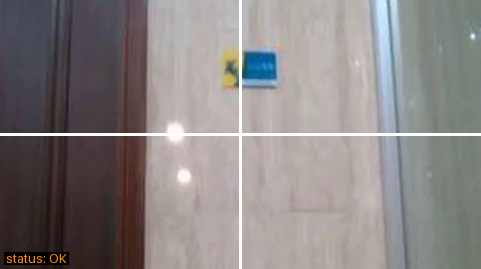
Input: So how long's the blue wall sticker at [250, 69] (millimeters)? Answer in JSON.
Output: {"value_mm": 115}
